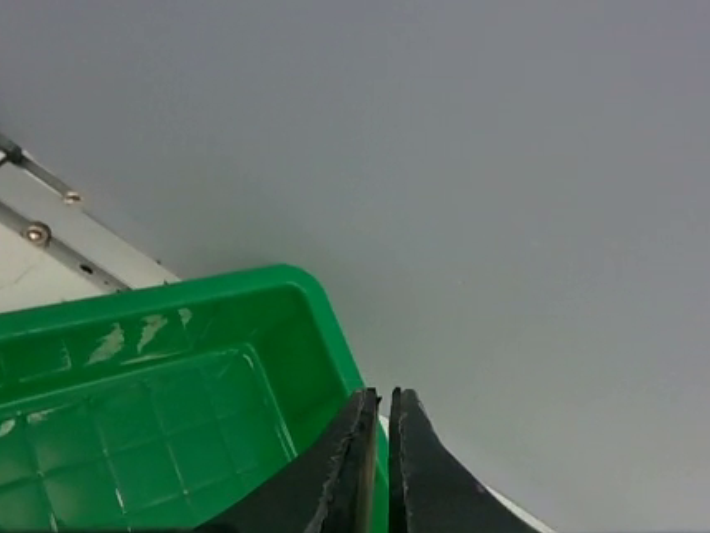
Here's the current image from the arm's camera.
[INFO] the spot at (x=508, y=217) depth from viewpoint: 24.6 centimeters
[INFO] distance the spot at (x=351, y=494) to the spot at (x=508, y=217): 17.7 centimeters
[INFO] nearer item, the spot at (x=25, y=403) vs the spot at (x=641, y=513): The spot at (x=25, y=403)
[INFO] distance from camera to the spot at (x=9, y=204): 34.3 centimeters
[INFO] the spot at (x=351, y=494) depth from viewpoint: 8.8 centimeters
